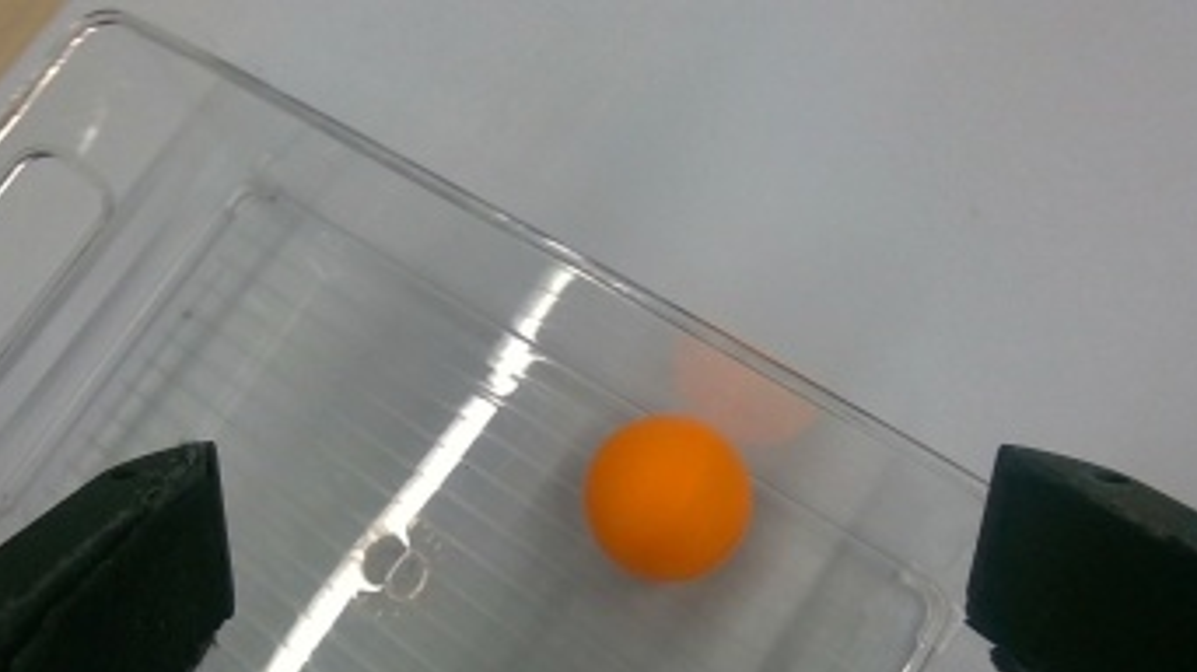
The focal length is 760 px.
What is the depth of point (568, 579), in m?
0.212
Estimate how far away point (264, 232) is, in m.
0.258
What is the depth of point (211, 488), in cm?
8.2
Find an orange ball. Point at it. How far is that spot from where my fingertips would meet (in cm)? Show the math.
Where the fingertips would meet: at (596, 470), depth ≈ 11.4 cm
Orange ball: at (670, 498), depth ≈ 17.3 cm
Ahead = object depth - fingertip depth = 17.3 - 11.4 = 5.9 cm
Right of the fingertips ≈ 2.2 cm
Down from the fingertips ≈ 1.0 cm
Straight-line distance = √(ahead² + right² + down²) = √(5.9² + 2.2² + 1.0²) = 6.4 cm
